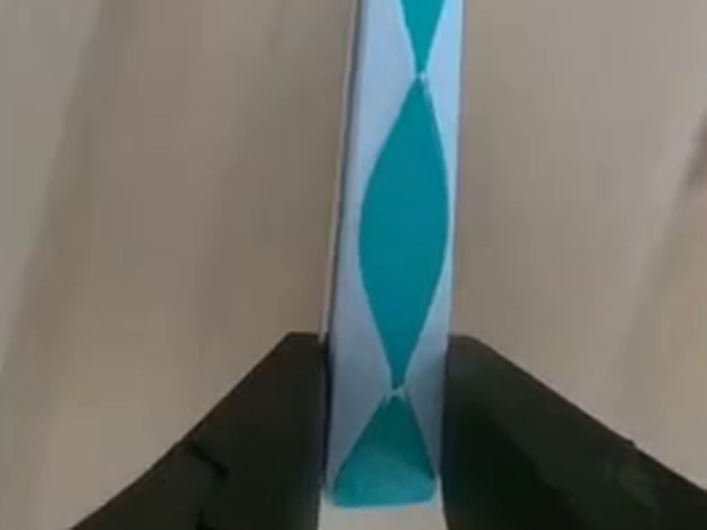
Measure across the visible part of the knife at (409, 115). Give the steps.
Actual size ≈ 1.2 cm
Edge pixels: (350, 111), (458, 119)
Apparent size = √((458 − 350)² + (119 − 111)²) = 108 px
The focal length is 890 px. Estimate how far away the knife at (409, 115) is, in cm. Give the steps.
Distance = focal length × actual size / apparent size = 890 × 1.2 / 108 = 9.9 cm
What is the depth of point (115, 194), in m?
0.13
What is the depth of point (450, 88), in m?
0.10
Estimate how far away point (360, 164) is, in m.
0.10
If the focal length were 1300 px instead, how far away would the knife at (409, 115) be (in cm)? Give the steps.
Distance = focal length × actual size / apparent size = 1300 × 1.2 / 108 = 14.4 cm
